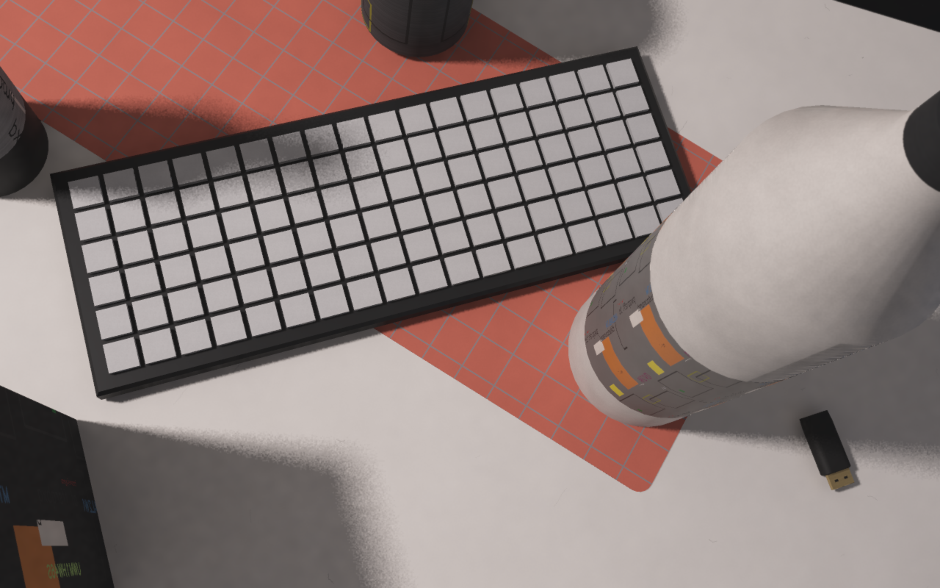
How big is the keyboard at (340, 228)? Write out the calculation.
Physical size ≈ 35.6 cm
Edges: (73, 287), (677, 155)
Size in pixels = √((677 - 73)² + (287 - 155)²) = 618 px
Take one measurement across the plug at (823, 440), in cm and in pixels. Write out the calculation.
Physical size ≈ 4.3 cm
Edges: (813, 415), (842, 486)
Size in pixels = √((842 - 813)² + (486 - 415)²) = 77 px
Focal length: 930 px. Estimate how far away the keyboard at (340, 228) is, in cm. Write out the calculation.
Depth = focal length × physical size / size in pixels = 930 × 35.6 / 618 = 53.6 cm
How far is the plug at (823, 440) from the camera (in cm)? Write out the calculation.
Depth = focal length × physical size / size in pixels = 930 × 4.3 / 77 = 51.9 cm
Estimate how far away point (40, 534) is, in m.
0.387
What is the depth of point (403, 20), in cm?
53.3
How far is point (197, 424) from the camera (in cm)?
50.5
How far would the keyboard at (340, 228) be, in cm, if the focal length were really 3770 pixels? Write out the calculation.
Depth = focal length × physical size / size in pixels = 3770 × 35.6 / 618 = 217.2 cm
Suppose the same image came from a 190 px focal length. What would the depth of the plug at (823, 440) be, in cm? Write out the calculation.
Depth = focal length × physical size / size in pixels = 190 × 4.3 / 77 = 10.6 cm
